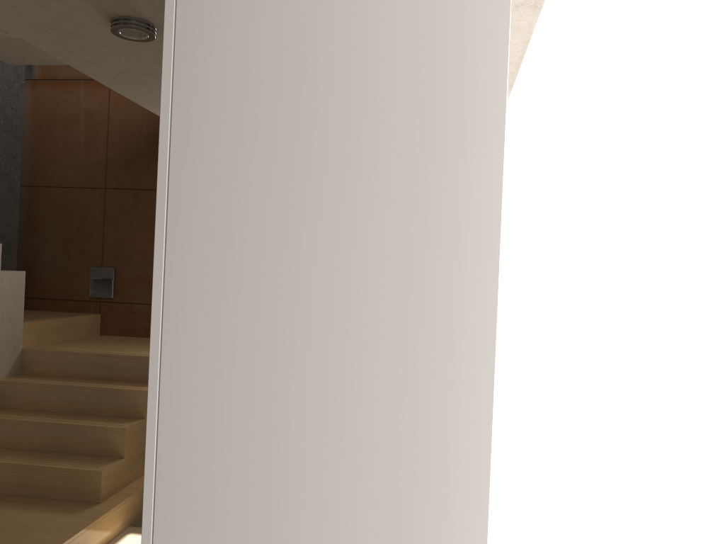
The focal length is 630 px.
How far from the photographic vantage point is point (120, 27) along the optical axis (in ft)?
8.17

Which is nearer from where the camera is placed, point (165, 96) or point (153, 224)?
point (165, 96)

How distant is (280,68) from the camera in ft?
3.55

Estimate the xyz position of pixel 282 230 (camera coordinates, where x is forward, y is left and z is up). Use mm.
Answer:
(1081, 137, 71)

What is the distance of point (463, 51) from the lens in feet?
3.42

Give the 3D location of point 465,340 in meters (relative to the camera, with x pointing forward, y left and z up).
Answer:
(1.04, -0.17, -0.11)

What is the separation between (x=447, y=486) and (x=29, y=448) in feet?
11.9

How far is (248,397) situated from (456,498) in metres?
0.39

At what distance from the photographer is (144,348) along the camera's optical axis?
4.68m

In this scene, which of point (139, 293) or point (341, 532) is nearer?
point (341, 532)

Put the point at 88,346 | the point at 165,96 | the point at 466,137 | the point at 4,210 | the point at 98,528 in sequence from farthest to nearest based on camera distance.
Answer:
the point at 4,210, the point at 88,346, the point at 98,528, the point at 165,96, the point at 466,137

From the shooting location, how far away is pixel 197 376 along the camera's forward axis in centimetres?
110

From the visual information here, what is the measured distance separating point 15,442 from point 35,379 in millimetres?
501

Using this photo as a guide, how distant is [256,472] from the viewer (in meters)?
1.08

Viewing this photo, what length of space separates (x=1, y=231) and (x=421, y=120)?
5.26 meters

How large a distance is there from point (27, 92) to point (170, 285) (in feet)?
17.5

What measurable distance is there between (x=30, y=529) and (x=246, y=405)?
2.72 metres

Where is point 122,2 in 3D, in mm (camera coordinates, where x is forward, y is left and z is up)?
(2345, 898, 1006)

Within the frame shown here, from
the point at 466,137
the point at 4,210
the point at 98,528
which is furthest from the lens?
the point at 4,210

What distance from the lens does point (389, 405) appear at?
106 centimetres

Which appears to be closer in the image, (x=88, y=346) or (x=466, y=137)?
(x=466, y=137)

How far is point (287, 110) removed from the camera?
1.08 m

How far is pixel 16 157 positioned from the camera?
5.42 metres
